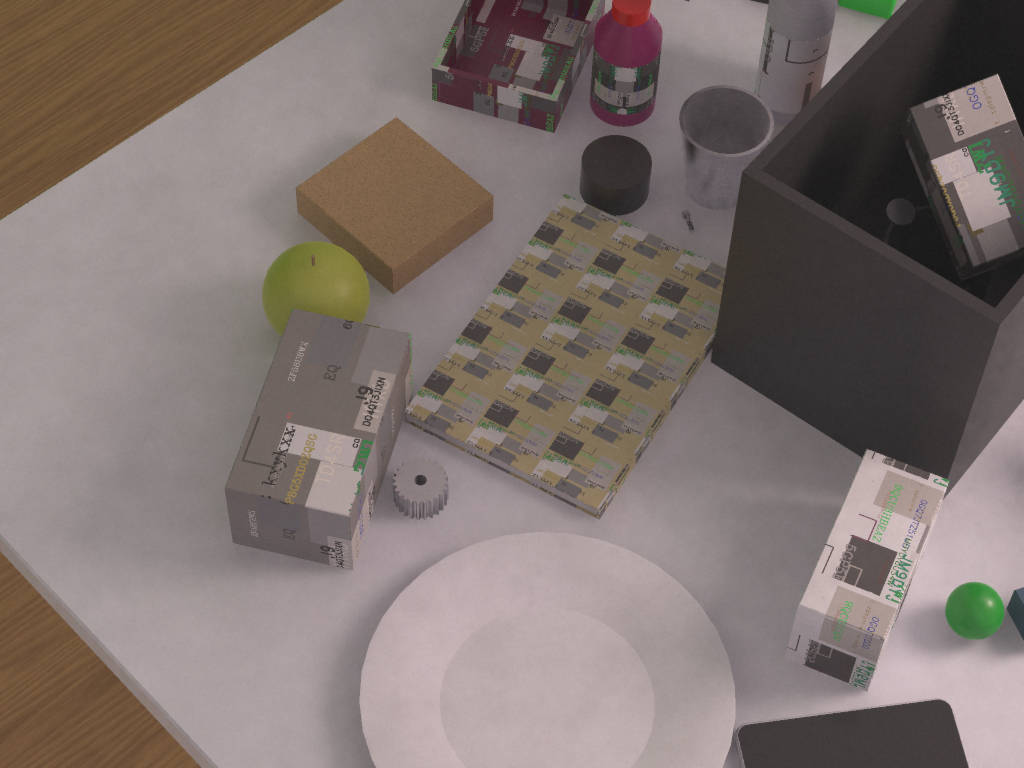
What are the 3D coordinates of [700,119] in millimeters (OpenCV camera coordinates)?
(146, -205, 1761)

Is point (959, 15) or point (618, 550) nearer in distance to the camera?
point (618, 550)

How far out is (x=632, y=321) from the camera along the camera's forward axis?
1.69 metres

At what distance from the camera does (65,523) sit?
62.94 inches

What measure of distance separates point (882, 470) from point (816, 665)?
5.52 inches

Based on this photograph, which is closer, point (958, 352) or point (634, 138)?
point (958, 352)

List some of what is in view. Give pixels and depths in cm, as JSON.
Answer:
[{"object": "coin", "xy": [900, 212], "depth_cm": 163.8}, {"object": "box", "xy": [971, 173], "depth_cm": 154.3}]

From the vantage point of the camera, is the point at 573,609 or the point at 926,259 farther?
the point at 926,259

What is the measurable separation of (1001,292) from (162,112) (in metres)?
1.21

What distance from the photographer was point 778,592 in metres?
1.58

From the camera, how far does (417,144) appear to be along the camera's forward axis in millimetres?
1764

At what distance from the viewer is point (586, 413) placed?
164.6 centimetres

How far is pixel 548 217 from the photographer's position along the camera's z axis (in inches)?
68.86

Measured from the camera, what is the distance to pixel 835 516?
5.305 ft

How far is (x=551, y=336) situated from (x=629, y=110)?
8.96 inches

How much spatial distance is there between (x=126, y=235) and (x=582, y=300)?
1.168ft

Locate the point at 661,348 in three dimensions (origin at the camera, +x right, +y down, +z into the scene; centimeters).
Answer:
(11.1, -2.6, 168.1)

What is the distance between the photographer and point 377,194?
1.73 metres
